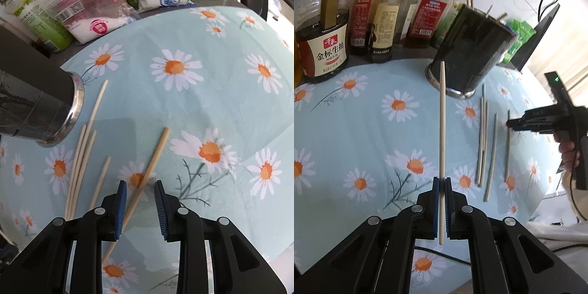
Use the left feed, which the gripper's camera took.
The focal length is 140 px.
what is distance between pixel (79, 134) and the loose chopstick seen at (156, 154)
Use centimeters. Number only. 9.3
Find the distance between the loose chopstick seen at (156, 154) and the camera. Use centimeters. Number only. 13.3
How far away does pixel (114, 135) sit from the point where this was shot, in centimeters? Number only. 14.4
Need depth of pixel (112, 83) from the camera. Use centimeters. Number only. 15.1
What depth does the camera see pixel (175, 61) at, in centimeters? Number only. 14.0
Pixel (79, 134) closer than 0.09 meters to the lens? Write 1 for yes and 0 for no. 0
